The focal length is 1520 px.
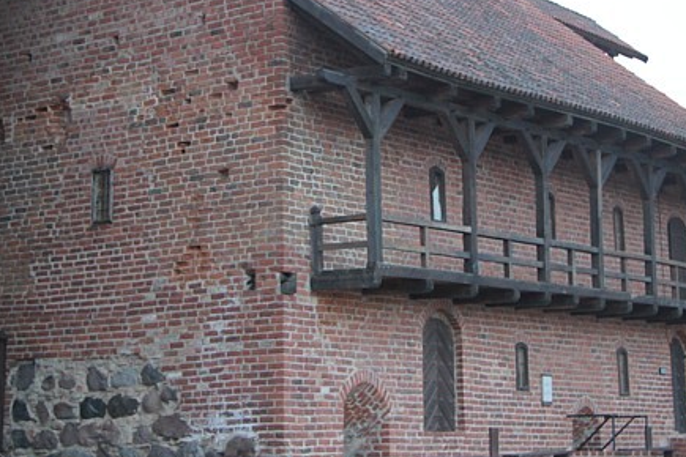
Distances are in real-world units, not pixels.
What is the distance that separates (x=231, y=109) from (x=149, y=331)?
3.09 m

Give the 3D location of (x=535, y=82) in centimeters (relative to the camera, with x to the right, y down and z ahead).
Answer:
(280, -212, 2208)

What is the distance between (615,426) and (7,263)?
10.2m

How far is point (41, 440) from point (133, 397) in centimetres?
165

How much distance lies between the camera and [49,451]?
20.6 meters

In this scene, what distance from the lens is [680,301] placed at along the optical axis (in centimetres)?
2529

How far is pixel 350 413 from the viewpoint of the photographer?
20203 millimetres

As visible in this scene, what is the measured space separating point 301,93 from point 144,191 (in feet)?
8.59

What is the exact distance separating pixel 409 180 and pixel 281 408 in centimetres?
427

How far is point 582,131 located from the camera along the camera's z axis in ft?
73.8

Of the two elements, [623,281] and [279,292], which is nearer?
[279,292]

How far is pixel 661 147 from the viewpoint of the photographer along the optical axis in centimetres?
2467

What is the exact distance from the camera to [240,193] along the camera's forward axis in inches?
761

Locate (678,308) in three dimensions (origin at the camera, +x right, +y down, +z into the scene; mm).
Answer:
(5540, 1313, 25119)

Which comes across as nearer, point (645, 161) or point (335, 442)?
point (335, 442)

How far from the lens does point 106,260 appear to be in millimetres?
20489

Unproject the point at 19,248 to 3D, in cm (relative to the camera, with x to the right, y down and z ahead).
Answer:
(-452, 27, 2136)

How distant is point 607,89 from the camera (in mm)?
25982

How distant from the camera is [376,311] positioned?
2012cm

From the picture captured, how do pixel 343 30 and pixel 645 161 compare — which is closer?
pixel 343 30

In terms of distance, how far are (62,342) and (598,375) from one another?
29.1 feet
